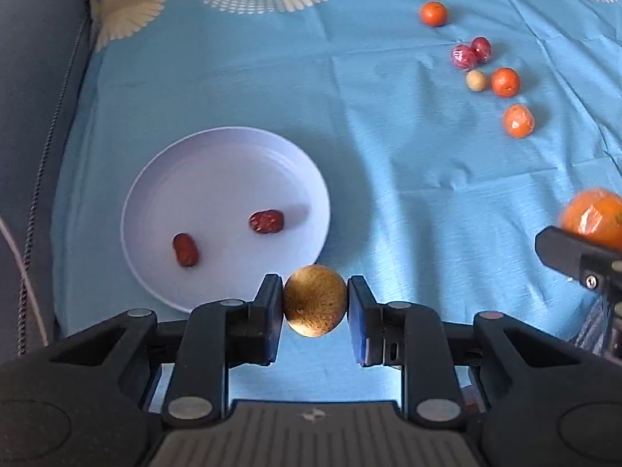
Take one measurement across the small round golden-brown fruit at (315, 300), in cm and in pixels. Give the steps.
Physical span ≈ 2.5 cm
Edges: (315, 264), (315, 336)
Span in pixels = 336 - 264 = 72 px
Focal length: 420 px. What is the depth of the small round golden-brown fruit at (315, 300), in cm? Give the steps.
Depth = focal length · physical span / span in pixels = 420 · 2.5 / 72 = 14.6 cm
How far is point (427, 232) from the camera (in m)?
0.387
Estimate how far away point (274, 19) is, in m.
0.567
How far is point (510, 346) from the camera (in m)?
0.078
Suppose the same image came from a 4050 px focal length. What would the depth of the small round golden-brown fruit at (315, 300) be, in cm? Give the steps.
Depth = focal length · physical span / span in pixels = 4050 · 2.5 / 72 = 140.6 cm
